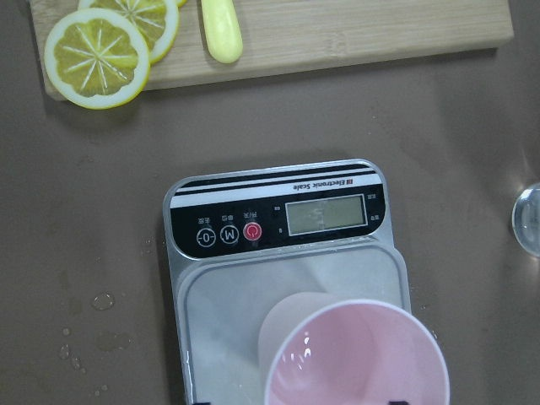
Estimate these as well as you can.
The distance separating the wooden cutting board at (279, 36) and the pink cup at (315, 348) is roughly 0.20 meters.
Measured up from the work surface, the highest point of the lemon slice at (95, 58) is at 0.03 meters.
